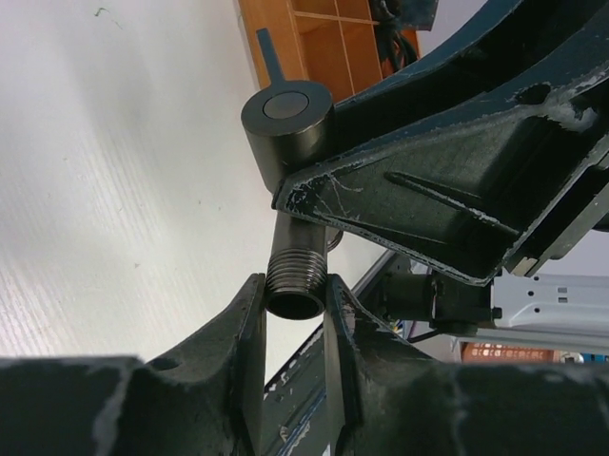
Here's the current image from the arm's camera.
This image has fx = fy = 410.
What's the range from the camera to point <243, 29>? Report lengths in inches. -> Approx. 14.2 inches.
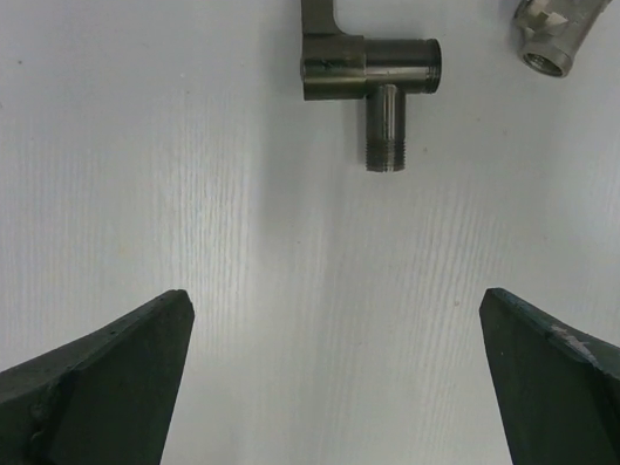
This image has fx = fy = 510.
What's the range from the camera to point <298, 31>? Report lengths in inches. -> Approx. 9.8 inches.
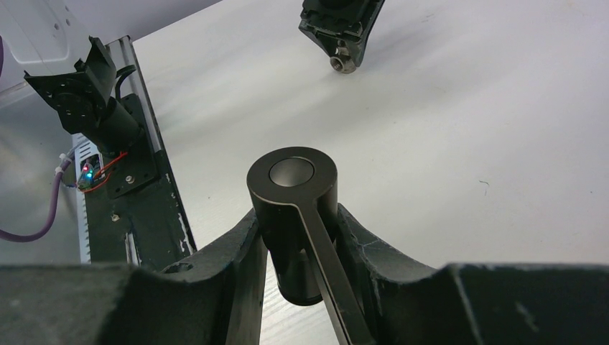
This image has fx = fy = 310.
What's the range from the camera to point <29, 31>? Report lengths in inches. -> Approx. 11.7 inches.
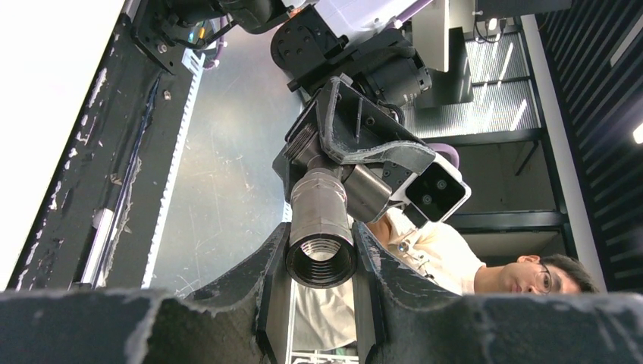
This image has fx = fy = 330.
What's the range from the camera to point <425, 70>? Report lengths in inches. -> Approx. 11.9 inches.
